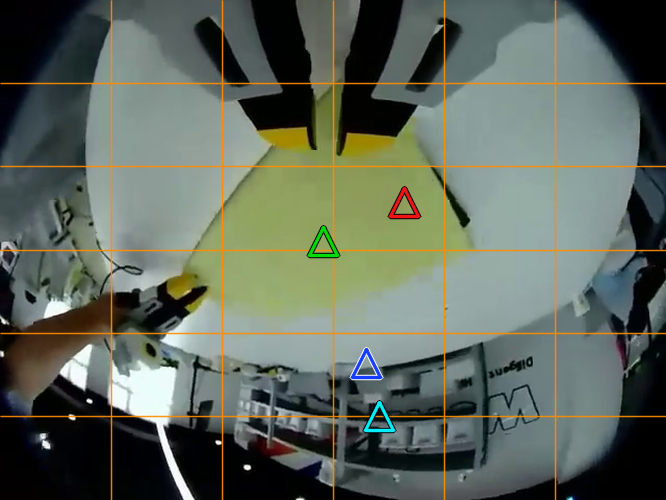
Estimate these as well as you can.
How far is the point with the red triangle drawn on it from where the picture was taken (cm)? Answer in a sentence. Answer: I'd say 17.3 cm.
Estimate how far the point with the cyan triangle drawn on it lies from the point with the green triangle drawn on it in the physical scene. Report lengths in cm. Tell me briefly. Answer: ~307.3 cm
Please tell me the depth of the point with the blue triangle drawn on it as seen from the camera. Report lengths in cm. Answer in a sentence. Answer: I'd estimate 89.5 cm.
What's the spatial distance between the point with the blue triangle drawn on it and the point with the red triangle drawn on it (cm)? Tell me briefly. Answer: approx 91.1 cm
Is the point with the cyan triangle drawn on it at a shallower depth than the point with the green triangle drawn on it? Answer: no
